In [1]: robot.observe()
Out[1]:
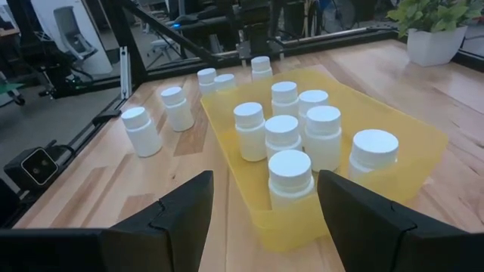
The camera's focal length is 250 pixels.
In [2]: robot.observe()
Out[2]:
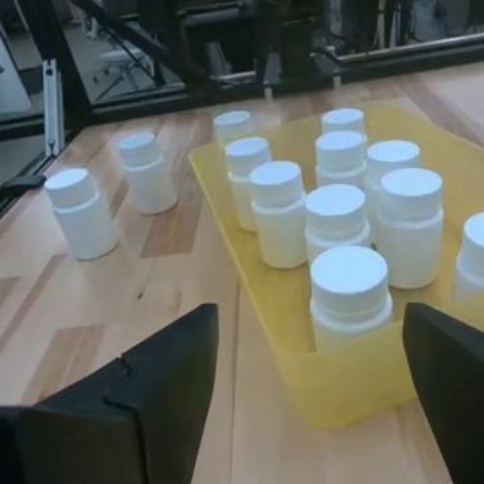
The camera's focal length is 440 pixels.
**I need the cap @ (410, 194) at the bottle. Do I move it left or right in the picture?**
Left.

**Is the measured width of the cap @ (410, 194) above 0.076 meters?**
No.

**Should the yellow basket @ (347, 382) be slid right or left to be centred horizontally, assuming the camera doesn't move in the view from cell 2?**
Left.

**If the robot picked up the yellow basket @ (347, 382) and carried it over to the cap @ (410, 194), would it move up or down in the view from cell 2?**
Up.

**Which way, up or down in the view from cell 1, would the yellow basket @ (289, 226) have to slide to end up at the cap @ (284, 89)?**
Up.

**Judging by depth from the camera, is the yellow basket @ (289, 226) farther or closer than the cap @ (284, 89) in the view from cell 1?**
Closer.

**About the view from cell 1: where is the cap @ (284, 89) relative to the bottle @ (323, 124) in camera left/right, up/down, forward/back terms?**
Left by 0.028 meters / up by 0.052 meters / forward by 0.075 meters.

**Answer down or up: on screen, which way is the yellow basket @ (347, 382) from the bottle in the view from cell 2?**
Down.

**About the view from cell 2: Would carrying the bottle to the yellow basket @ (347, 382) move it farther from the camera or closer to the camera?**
Closer.

